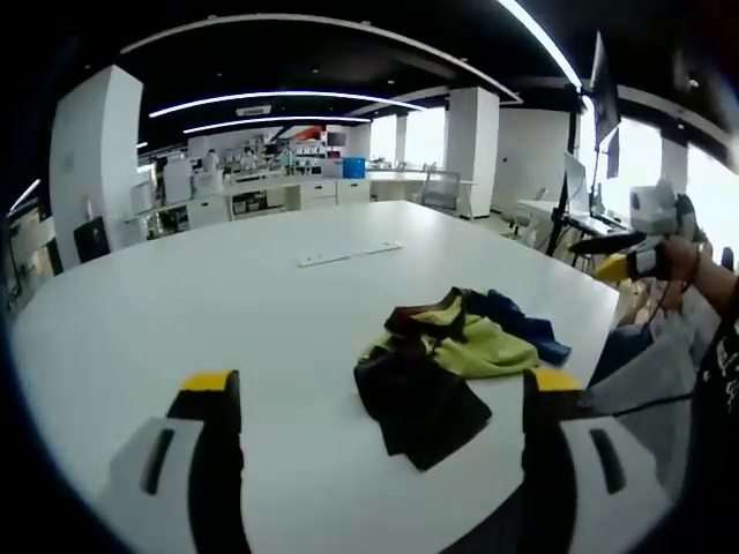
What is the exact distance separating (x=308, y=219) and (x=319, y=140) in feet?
19.186

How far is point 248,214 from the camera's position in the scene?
13.144 ft

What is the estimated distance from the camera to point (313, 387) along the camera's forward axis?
0.277 m

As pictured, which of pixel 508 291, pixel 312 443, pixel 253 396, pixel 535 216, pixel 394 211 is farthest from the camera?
pixel 535 216

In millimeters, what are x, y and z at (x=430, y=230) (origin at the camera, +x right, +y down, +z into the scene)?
(186, -160, 857)

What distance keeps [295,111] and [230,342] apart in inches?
261.03

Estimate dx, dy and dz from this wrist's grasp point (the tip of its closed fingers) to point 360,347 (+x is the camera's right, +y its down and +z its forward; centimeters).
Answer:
(-2.3, 5.6, 21.6)

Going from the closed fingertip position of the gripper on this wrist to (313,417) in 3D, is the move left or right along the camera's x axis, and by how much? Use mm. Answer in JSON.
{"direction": "left", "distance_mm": 71}

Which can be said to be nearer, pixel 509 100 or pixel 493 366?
pixel 493 366

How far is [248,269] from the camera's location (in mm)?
546

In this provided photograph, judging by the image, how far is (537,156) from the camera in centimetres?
353.0

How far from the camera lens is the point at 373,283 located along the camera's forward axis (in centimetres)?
50.8

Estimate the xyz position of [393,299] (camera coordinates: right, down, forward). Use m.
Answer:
(0.027, 0.047, 0.455)

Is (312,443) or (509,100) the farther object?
(509,100)

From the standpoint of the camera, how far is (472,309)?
38.1 cm

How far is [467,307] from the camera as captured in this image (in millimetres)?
375

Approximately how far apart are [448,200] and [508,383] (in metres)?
2.866

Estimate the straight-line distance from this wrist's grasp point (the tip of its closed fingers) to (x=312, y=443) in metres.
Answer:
0.162

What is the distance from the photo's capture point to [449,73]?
2.913 meters

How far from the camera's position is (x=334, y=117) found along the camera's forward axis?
18.360 feet

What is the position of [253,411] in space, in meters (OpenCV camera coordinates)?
(-0.150, 0.164, 0.229)

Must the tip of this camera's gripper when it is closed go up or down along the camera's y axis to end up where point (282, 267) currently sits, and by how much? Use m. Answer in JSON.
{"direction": "up", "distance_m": 0.068}

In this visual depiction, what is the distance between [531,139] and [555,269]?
459.5 centimetres

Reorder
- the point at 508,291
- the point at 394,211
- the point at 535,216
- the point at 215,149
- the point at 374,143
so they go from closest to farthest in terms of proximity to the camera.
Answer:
the point at 508,291 < the point at 394,211 < the point at 535,216 < the point at 215,149 < the point at 374,143

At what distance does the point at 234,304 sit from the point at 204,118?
20.061 feet

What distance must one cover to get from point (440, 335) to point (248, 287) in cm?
39.8

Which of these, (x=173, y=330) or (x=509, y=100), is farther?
(x=509, y=100)
